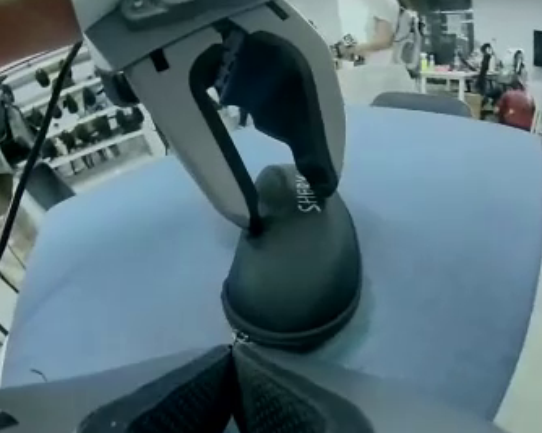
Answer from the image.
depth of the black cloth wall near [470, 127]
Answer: Not in view
Give a pixel on the case, and its distance along the optical axis in mm.
Answer: [294, 273], 108 mm
